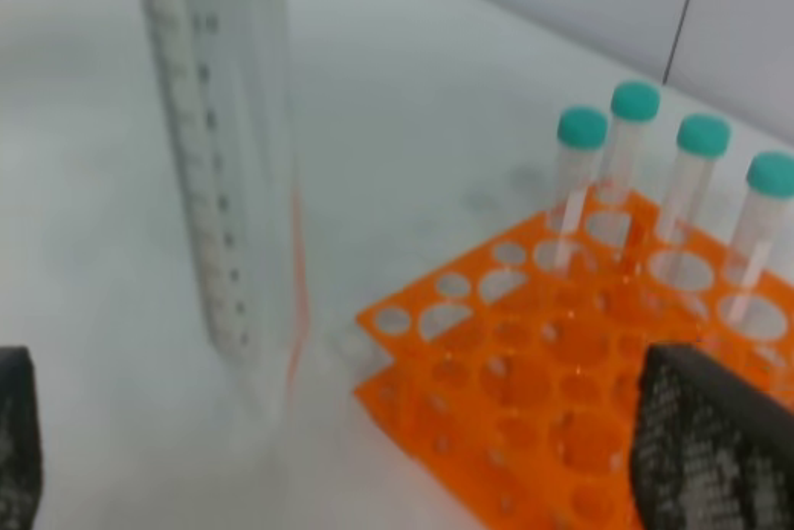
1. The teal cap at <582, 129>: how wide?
Measured across, the teal cap at <582, 129> comes to 2.0 centimeters.
